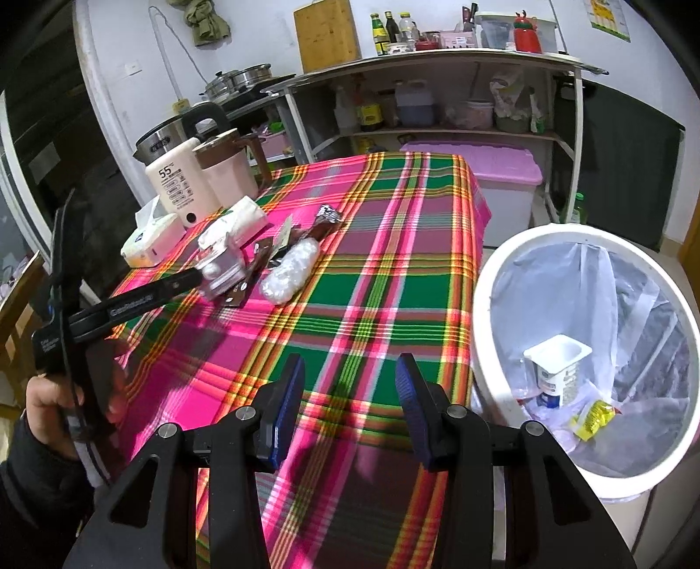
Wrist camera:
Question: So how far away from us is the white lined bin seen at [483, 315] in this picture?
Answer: Around 160 mm.

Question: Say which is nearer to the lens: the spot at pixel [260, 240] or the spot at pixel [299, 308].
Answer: The spot at pixel [299, 308] is closer to the camera.

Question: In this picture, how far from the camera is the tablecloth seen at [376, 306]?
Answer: About 202 mm.

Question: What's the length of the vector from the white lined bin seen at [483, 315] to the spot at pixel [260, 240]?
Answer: They're about 253 mm apart.

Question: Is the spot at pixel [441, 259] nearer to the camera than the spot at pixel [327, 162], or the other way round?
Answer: It looks like the spot at pixel [441, 259] is nearer.

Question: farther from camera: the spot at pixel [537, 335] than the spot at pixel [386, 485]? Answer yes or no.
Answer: Yes.

